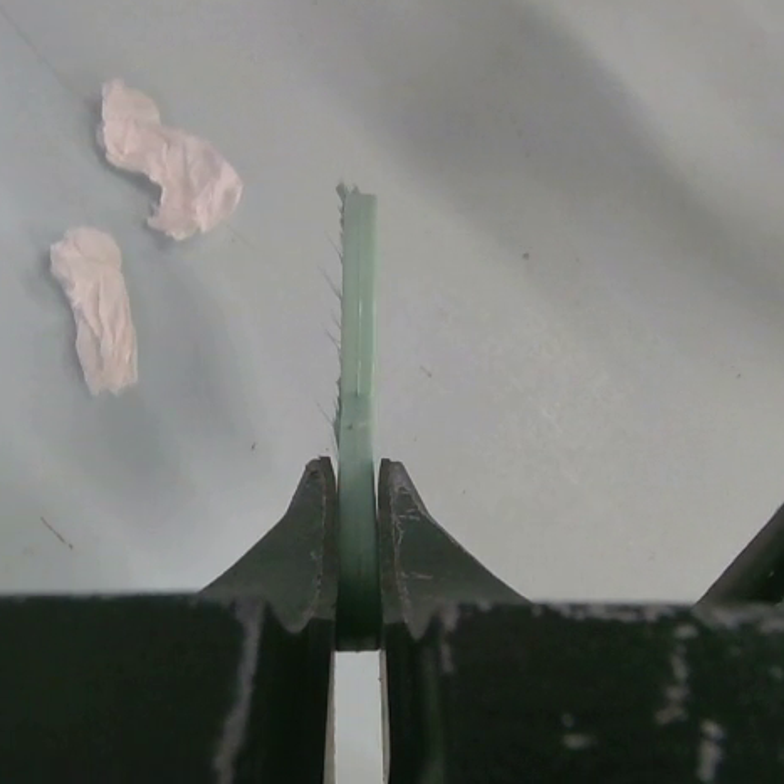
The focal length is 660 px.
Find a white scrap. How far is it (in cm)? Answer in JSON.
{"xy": [180, 162], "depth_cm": 40.6}
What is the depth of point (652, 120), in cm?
46.2
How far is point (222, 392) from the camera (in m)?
0.399
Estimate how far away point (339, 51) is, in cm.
42.9
